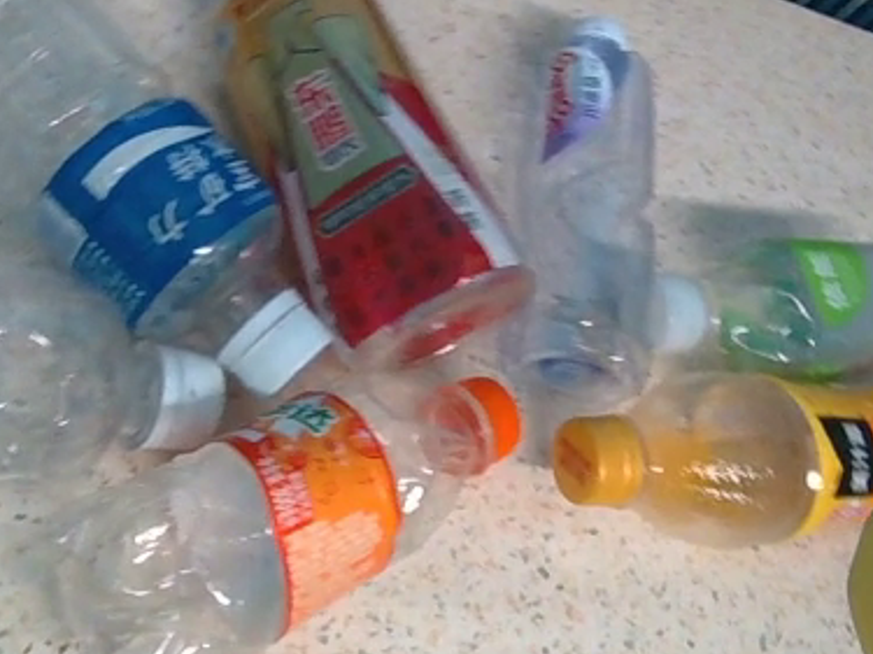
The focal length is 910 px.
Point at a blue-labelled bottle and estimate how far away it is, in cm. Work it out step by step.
Pixel: (145, 201)
Edges: (43, 239), (189, 102)
Size in pixels = √((189 − 43)² + (239 − 102)²) = 200 px
Real size ≈ 5.9 cm
Depth = focal length × real size ÷ size in pixels = 910 × 5.9 ÷ 200 = 26.8 cm
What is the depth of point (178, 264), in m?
0.253
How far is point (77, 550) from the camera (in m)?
0.219
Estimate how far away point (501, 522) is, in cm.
32.1
